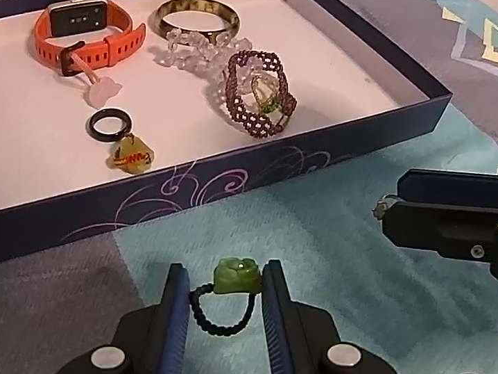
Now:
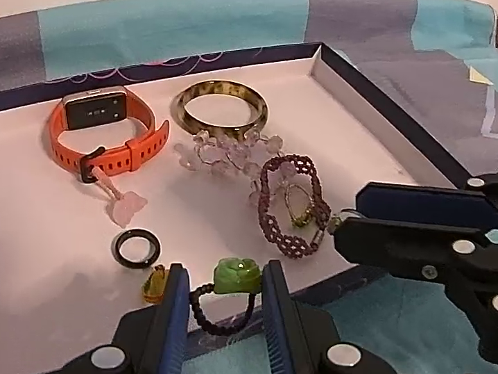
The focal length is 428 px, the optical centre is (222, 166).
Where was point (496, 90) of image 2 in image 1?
[468, 28]
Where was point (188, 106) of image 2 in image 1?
[165, 17]
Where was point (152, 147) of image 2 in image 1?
[129, 45]
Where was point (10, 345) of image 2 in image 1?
out of view
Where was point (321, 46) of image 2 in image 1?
out of view
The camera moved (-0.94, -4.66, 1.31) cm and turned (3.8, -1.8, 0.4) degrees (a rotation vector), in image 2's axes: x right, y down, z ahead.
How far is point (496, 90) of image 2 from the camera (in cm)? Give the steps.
Match in image 1: (468, 28)
Lens distortion: too large to triangulate
Depth by eye ~ 38.7 cm
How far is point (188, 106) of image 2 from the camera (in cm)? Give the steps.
Match in image 1: (165, 17)
Lens distortion: too large to triangulate
Depth by eye ~ 29.8 cm
